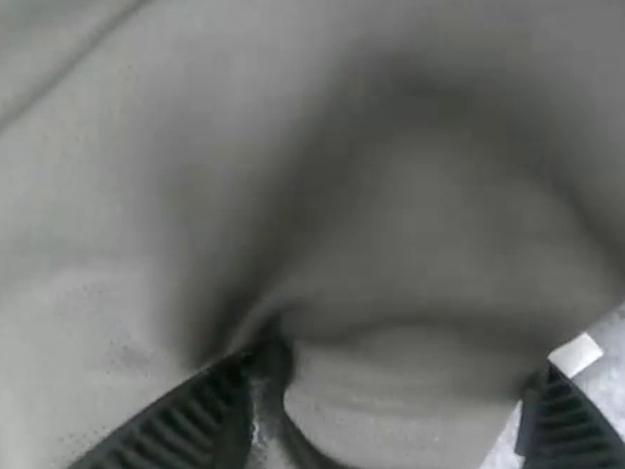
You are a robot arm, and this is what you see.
**Does the dark olive shirt near (276, 129) sit beyond the 18 cm mark from the camera? Return a boolean.**
false

**Does the spot at (64, 226) sit beyond the 6.1 cm mark from the camera? Return a boolean.**
true

**Does the spot at (536, 157) sit beyond the 15 cm mark from the camera? Return a boolean.**
false

**Does the spot at (468, 157) sit beyond the 6 cm mark from the camera? Return a boolean.**
true

**Does the spot at (393, 239) sit beyond the 7 cm mark from the camera? Return a boolean.**
true

**Does the spot at (564, 389) sit beyond the 20 cm mark from the camera? Return a boolean.**
false

**Say the depth of the spot at (88, 356). Answer in centimetres.**
13.6 cm

**Guess how far the spot at (383, 235) is from the lens. Answer in centimetres.**
12.1 cm

